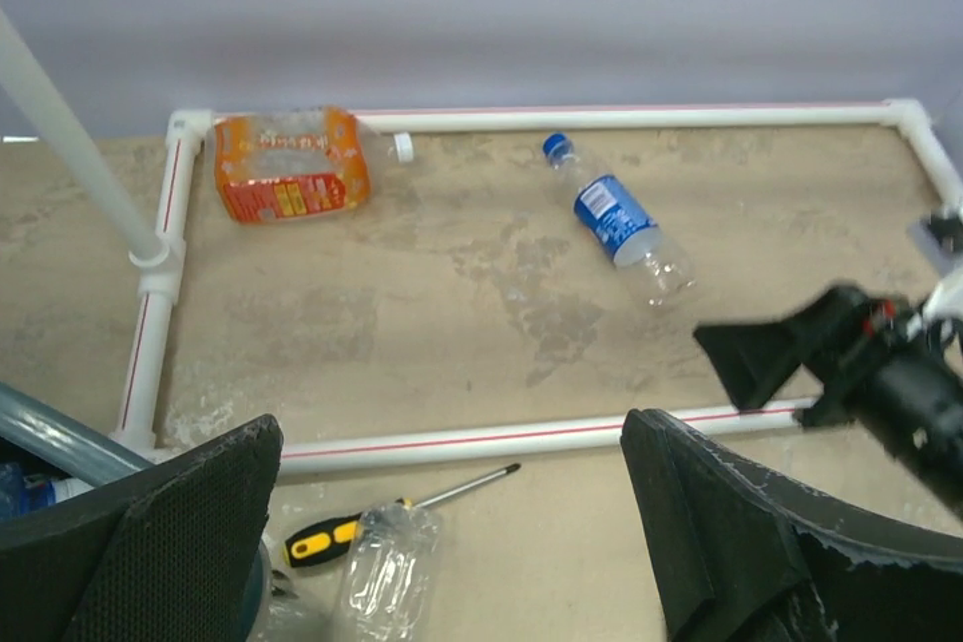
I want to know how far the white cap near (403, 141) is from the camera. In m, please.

0.595 meters

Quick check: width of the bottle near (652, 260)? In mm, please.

54 millimeters

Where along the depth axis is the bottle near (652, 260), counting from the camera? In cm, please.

58.7 centimeters

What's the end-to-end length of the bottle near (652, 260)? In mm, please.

221 millimeters

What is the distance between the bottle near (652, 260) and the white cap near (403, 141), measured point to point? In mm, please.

283 millimeters

